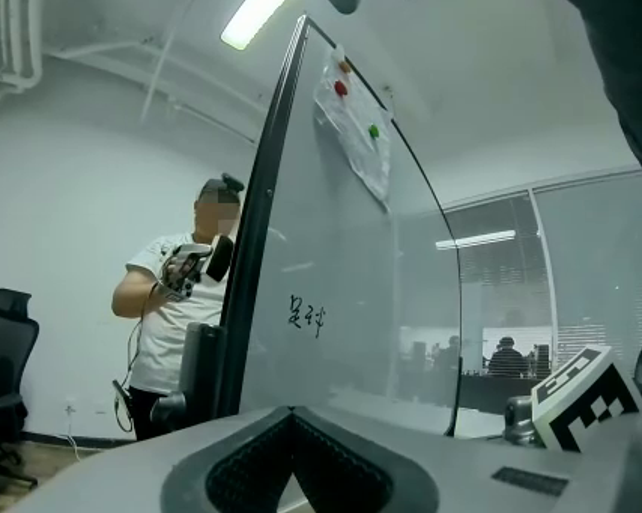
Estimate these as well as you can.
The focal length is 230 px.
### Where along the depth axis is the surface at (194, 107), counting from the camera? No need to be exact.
2.0 m.

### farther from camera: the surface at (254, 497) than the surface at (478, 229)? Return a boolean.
False

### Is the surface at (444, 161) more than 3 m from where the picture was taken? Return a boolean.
False

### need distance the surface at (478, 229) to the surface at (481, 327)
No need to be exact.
0.8 m.

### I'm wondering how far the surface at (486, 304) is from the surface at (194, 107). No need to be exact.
3.3 m.

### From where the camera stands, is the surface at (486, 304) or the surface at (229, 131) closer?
The surface at (486, 304).

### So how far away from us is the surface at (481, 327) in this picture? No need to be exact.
1.6 m.

